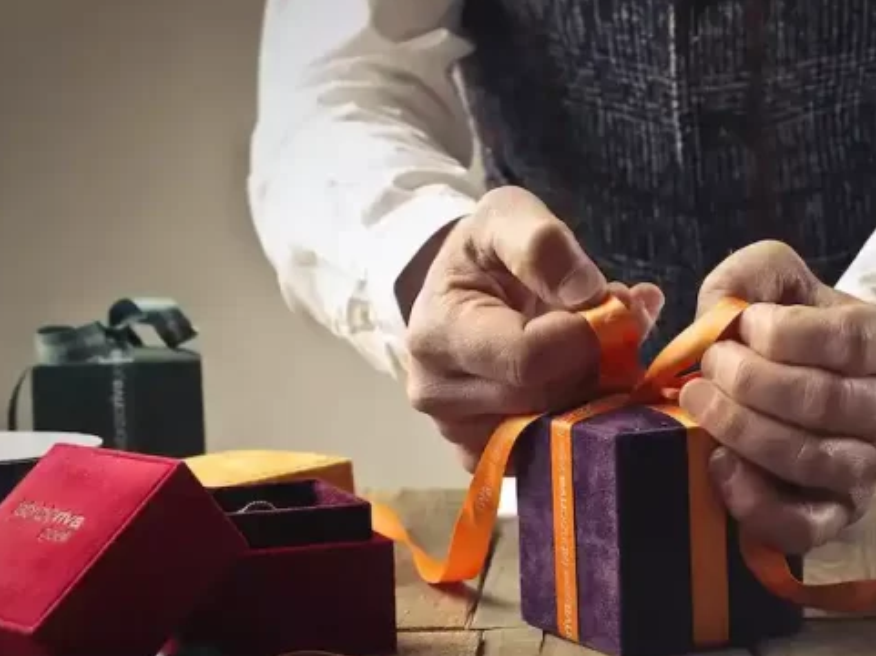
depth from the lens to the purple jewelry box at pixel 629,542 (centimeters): 97
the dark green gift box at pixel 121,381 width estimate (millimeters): 87
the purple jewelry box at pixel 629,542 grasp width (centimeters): 9
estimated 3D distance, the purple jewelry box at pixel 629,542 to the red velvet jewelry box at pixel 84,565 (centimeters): 20
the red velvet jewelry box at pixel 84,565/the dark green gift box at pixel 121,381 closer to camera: red velvet jewelry box
